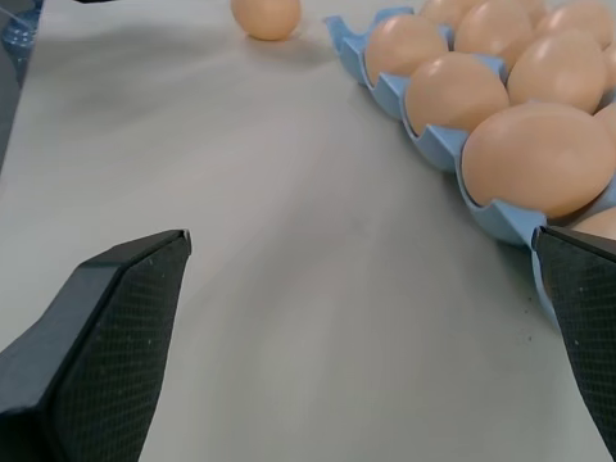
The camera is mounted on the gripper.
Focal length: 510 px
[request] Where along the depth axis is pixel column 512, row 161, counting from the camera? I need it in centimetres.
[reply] 16.6 cm
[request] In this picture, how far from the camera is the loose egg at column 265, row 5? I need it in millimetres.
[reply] 315 mm
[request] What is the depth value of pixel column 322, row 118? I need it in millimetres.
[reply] 267 mm
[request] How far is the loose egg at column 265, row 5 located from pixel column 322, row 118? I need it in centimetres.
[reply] 10.2 cm
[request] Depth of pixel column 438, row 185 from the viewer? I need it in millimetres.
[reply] 227 mm
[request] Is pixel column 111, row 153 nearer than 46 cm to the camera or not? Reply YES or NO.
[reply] YES
